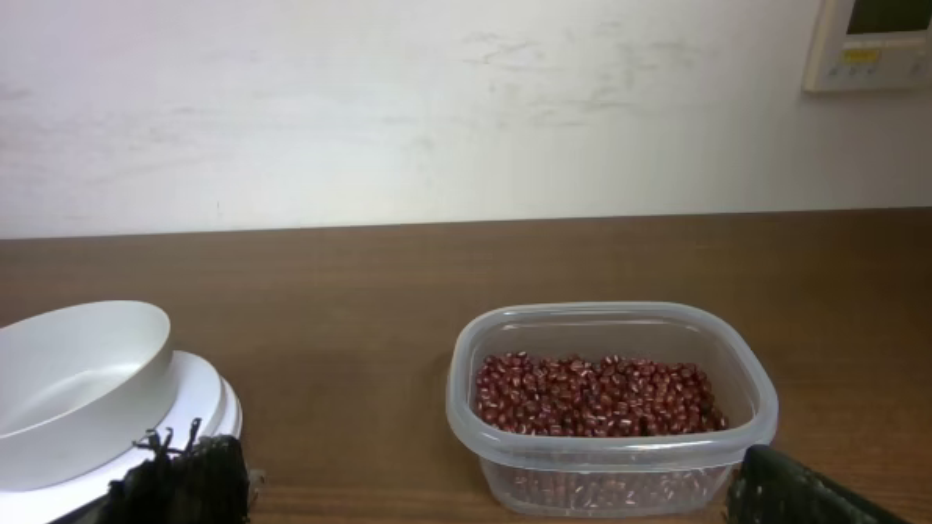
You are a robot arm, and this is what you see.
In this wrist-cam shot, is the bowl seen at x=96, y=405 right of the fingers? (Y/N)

N.

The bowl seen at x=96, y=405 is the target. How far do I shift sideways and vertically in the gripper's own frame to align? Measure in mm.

Left 196 mm and down 87 mm.

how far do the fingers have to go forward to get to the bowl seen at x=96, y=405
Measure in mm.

~125 mm.

